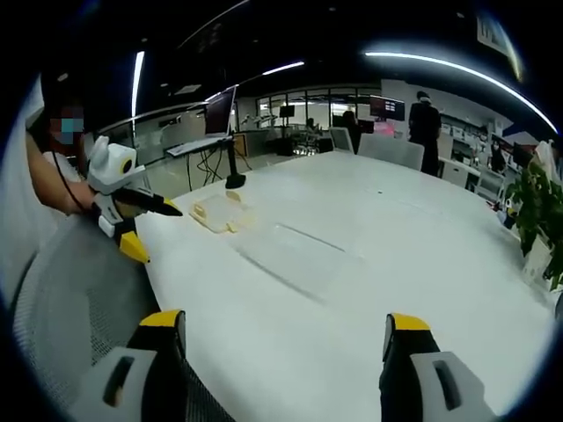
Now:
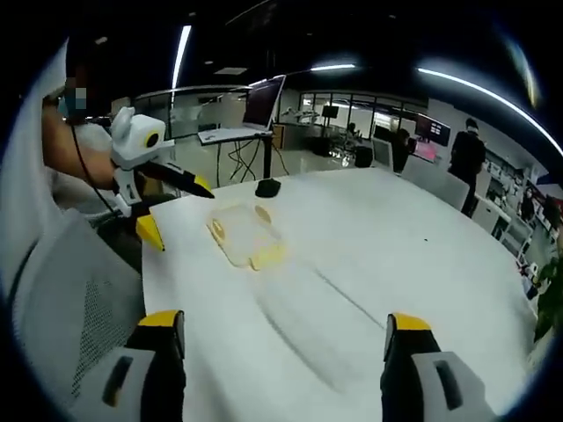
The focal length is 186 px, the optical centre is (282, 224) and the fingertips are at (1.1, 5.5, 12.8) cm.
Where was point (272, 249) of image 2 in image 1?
[245, 218]
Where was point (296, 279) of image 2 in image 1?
[267, 231]
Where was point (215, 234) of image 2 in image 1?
[196, 216]
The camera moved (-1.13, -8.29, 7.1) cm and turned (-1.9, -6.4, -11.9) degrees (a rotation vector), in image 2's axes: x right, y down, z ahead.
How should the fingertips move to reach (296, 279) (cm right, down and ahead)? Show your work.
Match in image 1: (267, 231)
Lens distortion: small
Without the rotation = (267, 231) rotated by (1.9, 6.4, 11.9) degrees = (287, 224)
Disparity in y = 224 - 279 = -55 px
Pixels from centre = 224 - 224 = 0 px
Depth = (focal length × move down - pixels from centre × move ahead) / disparity = (186 × (-8.29) - 0 × 7.1) / (-55) = (-1541.94 - 0) / (-55) = -1541.94 / (-55) = 28.0 cm
Right of the camera ≈ 2.3 cm
Down from the camera ≈ 8.6 cm
Offset = (right, down, depth) - fingertips = (2.3, 8.6, 28.0) - (1.1, 5.5, 12.8) = (1.2, 3.1, 15.2) cm
Between the fingers? no
